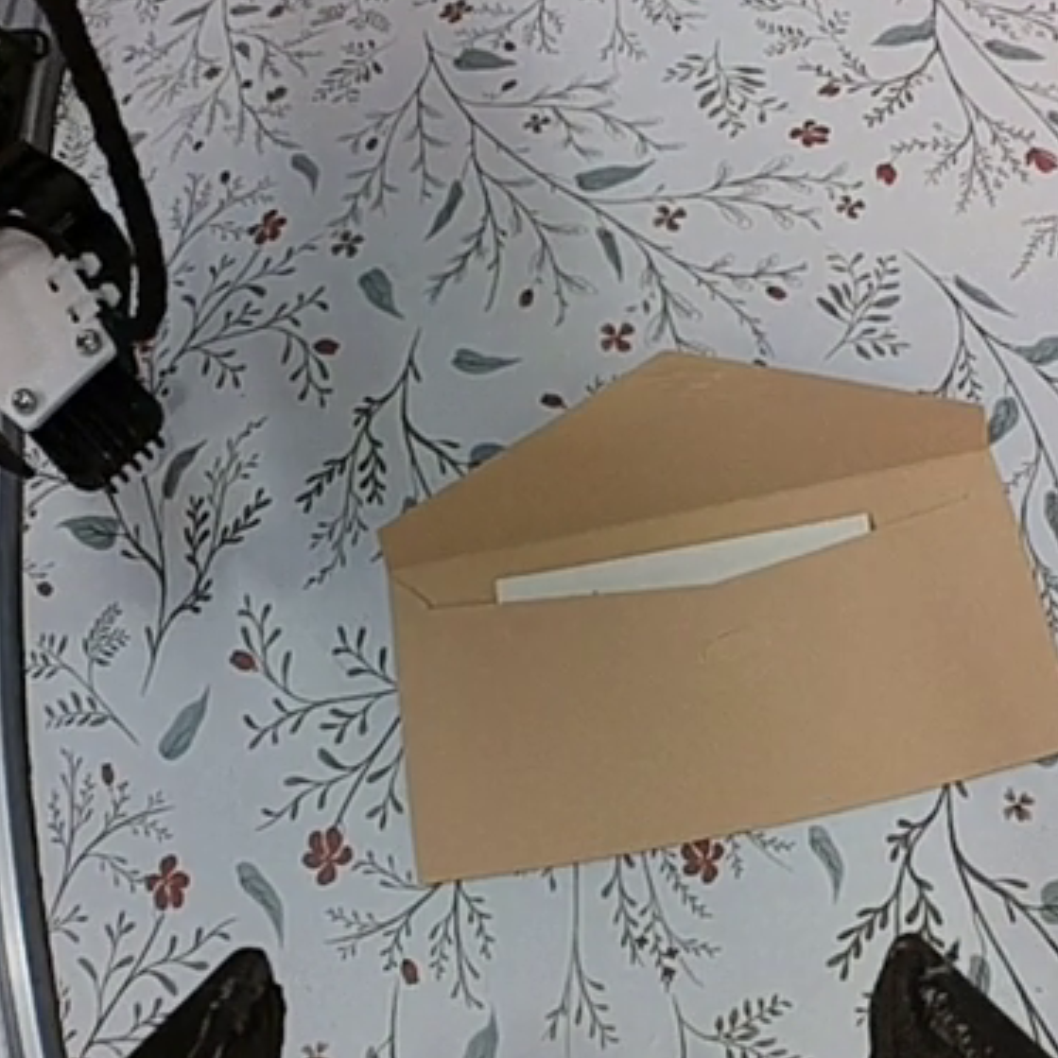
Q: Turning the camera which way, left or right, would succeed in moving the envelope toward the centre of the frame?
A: Right
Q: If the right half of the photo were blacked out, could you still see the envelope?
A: No
